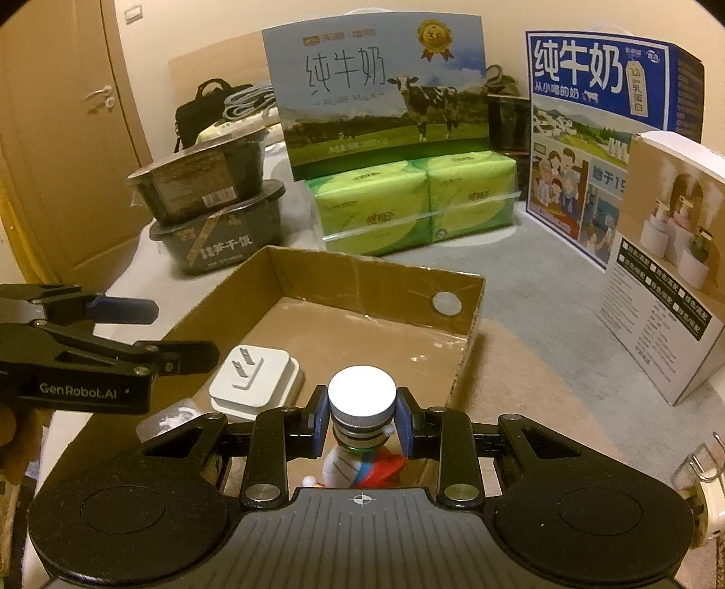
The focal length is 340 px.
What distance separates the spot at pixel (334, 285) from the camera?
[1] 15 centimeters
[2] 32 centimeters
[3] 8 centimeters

2

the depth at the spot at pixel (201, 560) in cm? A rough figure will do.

4 centimeters

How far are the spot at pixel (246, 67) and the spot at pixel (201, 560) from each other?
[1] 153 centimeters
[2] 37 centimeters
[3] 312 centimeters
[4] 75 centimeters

1

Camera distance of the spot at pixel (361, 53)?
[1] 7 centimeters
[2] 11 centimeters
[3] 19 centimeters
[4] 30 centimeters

4

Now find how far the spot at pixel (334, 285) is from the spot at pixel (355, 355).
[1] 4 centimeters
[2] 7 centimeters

2

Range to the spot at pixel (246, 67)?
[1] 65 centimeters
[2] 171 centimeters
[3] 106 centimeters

3

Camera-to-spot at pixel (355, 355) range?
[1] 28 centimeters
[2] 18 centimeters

1

